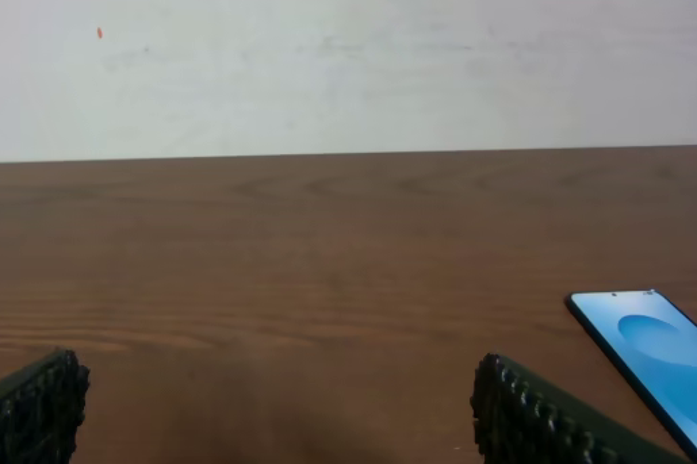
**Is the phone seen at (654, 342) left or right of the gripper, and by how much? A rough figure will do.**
0.26 metres to the right

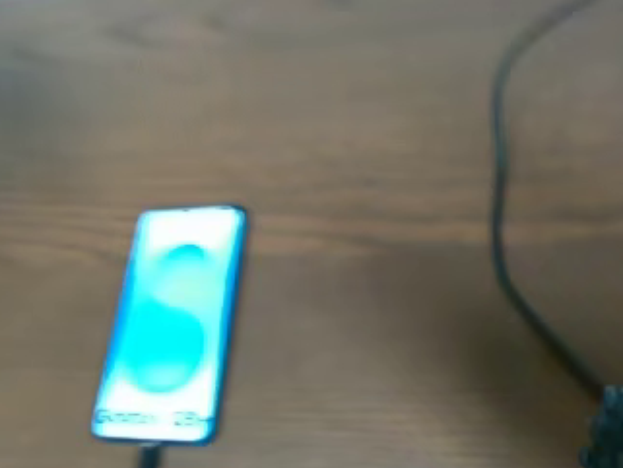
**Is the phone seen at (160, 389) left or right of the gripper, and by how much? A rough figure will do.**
0.06 metres to the left

